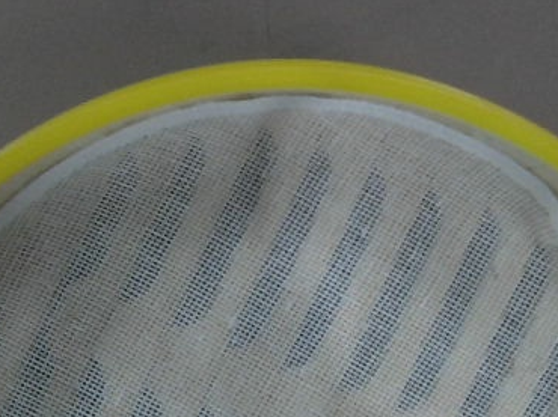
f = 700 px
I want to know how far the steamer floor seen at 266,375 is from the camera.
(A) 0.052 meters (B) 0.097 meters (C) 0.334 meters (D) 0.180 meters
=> (D) 0.180 meters
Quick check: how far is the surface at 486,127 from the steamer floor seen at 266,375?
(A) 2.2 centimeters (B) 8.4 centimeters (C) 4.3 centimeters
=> (B) 8.4 centimeters
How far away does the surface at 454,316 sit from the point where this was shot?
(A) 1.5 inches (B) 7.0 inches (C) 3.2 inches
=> (B) 7.0 inches
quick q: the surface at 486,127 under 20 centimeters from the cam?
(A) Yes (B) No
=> (A) Yes
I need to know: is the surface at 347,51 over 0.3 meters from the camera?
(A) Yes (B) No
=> (B) No
